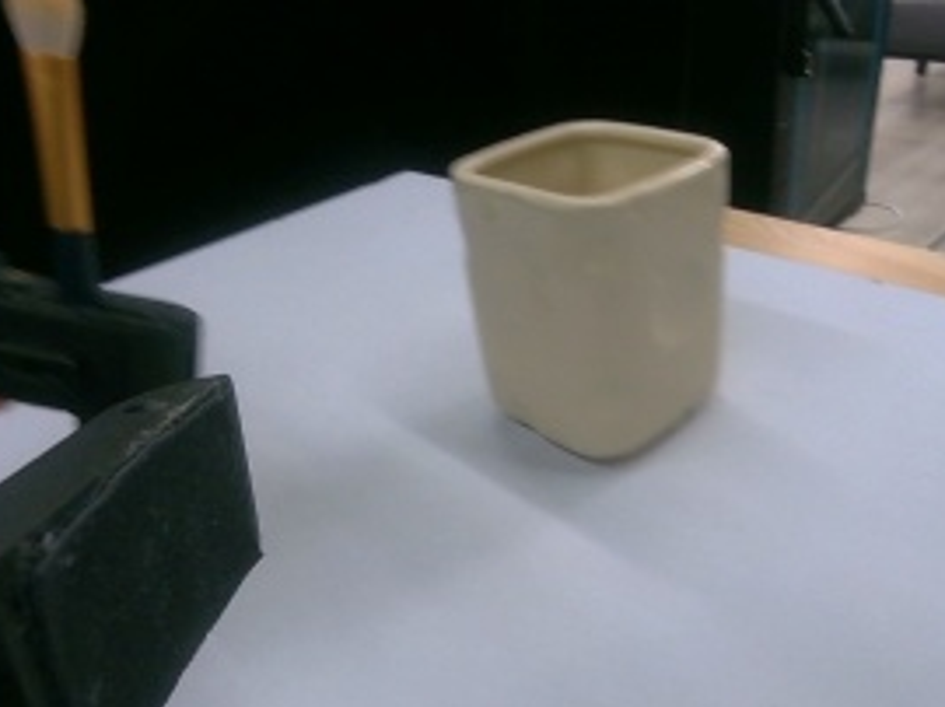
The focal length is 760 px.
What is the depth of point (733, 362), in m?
0.358
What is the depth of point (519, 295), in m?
0.274
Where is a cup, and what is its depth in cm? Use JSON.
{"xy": [596, 278], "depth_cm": 25.0}
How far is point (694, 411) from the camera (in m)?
0.328
